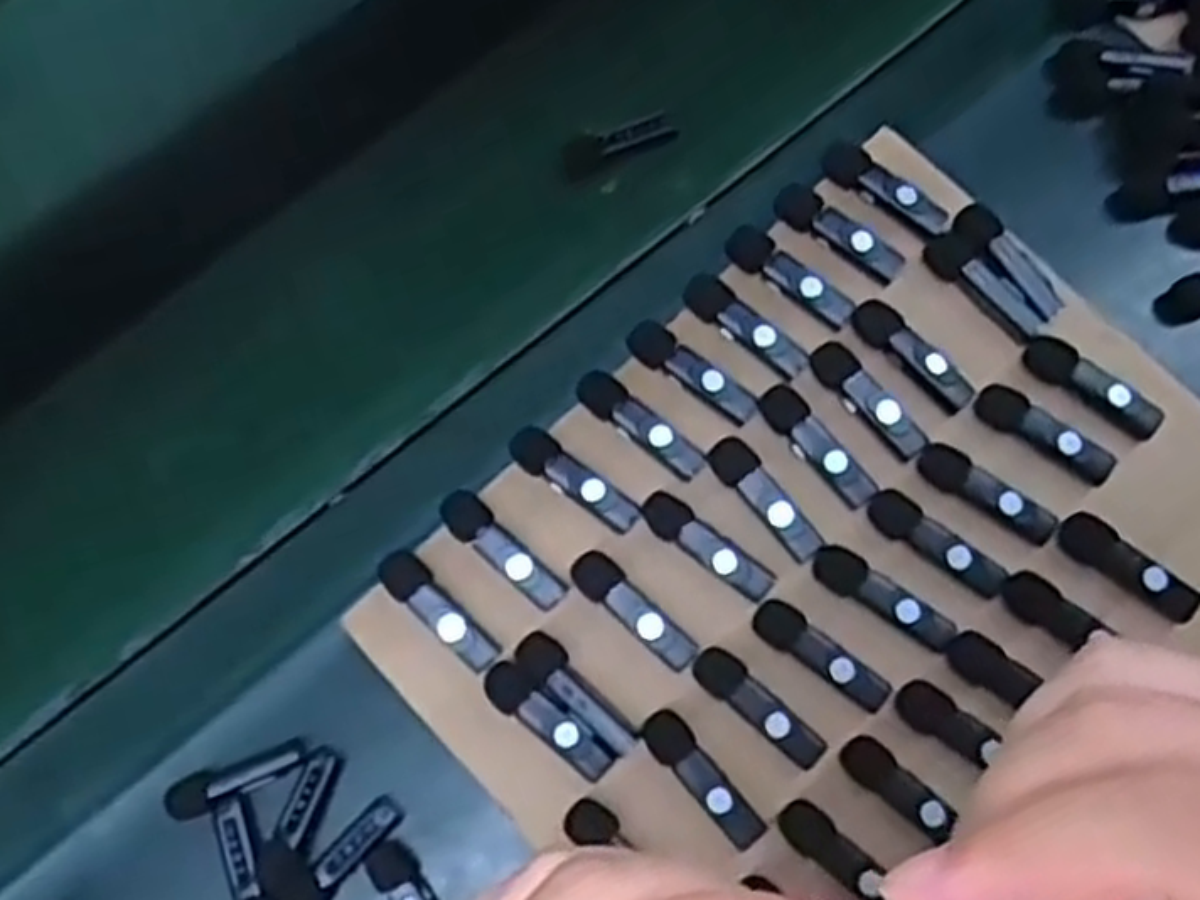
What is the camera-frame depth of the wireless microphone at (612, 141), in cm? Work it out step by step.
Edges: (560, 163), (667, 118)
Actual size parallel to the image plane ≈ 6.5 cm
Apparent size = √((667 - 560)² + (163 - 118)²) = 116 px
Focal length ≈ 1190 px
Depth = focal length × actual size / apparent size = 1190 × 6.5 / 116 = 66.7 cm
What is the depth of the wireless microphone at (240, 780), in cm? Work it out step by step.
Edges: (165, 810), (304, 742)
Actual size parallel to the image plane ≈ 7.5 cm
Apparent size = √((304 - 165)² + (810 - 742)²) = 155 px
Depth = focal length × actual size / apparent size = 1190 × 7.5 / 155 = 57.6 cm
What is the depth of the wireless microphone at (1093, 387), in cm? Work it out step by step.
Edges: (1026, 344), (1159, 426)
Actual size parallel to the image plane ≈ 7.0 cm
Apparent size = √((1159 - 1026)² + (426 - 344)²) = 156 px
Depth = focal length × actual size / apparent size = 1190 × 7.0 / 156 = 53.4 cm
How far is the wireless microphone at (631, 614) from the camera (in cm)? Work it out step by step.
Edges: (578, 558), (688, 666)
Actual size parallel to the image plane ≈ 6.7 cm
Apparent size = √((688 - 578)² + (666 - 558)²) = 154 px
Depth = focal length × actual size / apparent size = 1190 × 6.7 / 154 = 51.8 cm
